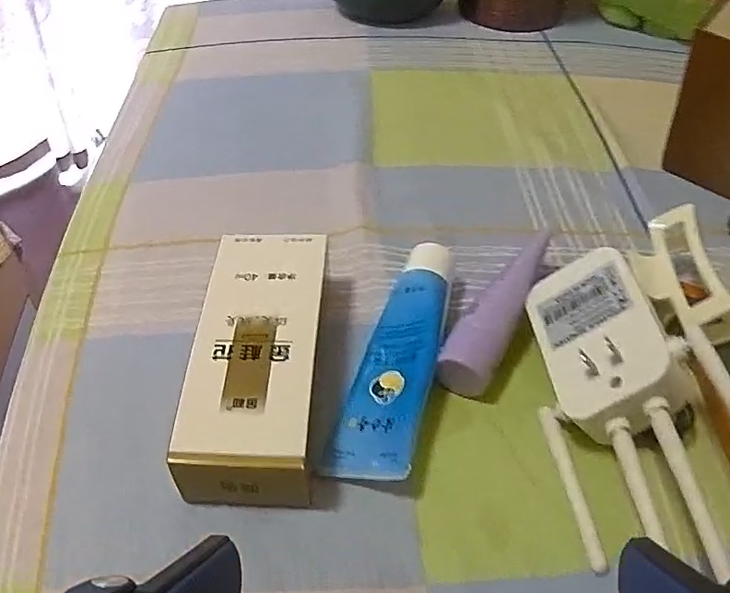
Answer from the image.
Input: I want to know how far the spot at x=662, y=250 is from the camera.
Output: Approx. 36.2 centimetres
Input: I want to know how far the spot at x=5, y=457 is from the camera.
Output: Approx. 31.4 centimetres
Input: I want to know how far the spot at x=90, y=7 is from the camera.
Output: Approx. 147.2 centimetres
